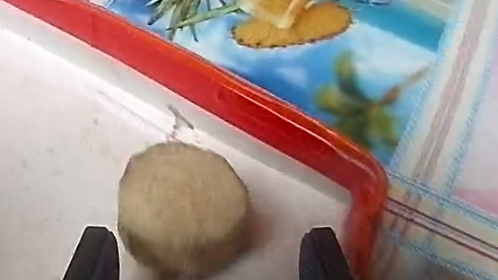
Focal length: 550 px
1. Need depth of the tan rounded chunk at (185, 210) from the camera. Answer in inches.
5.0 inches
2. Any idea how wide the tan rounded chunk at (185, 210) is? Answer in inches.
1.3 inches
